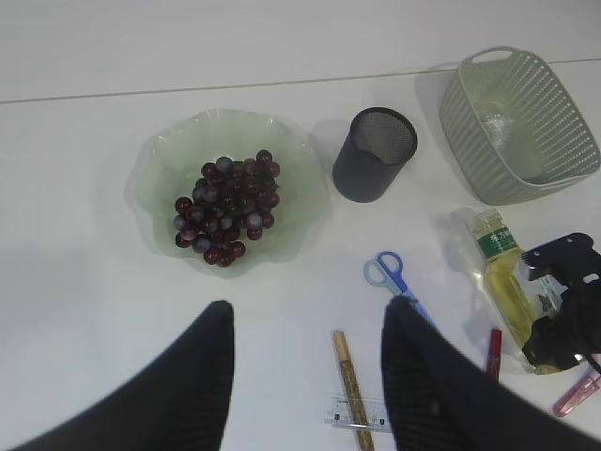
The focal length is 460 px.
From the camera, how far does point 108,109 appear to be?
0.623 meters

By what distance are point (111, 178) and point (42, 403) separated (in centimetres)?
26.1

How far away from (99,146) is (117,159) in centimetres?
3.1

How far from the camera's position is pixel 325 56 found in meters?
0.728

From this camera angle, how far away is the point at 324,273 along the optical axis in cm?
57.6

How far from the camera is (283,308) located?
1.799ft

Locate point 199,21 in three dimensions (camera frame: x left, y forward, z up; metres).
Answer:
(0.156, 0.716, 0.290)

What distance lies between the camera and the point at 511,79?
686 mm

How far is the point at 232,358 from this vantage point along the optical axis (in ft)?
0.385

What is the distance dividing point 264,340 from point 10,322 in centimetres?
27.0

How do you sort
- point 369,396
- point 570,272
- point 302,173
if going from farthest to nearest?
point 302,173 > point 369,396 > point 570,272

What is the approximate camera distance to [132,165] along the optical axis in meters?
0.595

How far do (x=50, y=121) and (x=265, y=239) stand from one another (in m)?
0.322

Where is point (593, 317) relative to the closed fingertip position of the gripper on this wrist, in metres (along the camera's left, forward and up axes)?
(-0.262, 0.300, -0.065)

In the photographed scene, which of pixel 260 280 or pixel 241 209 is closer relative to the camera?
pixel 241 209

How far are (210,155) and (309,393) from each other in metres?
0.315

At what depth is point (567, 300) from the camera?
1.476ft

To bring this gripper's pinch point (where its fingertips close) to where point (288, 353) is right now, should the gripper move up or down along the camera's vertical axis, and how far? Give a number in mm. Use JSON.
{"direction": "down", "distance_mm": 132}

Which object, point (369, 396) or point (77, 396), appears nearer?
point (77, 396)

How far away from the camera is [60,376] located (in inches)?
18.97

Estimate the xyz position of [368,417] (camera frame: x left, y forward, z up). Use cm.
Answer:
(-7.3, 50.6, -22.6)

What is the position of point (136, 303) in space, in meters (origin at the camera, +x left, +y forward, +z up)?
(0.186, 0.523, -0.106)

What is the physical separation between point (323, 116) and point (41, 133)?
1.230 feet

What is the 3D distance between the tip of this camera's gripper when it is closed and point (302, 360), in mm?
430

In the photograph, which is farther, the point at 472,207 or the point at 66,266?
the point at 472,207

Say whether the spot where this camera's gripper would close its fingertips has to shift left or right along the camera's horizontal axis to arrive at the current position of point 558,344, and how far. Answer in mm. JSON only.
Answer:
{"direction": "right", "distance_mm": 255}

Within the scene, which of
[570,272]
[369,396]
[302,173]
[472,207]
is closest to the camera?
[570,272]
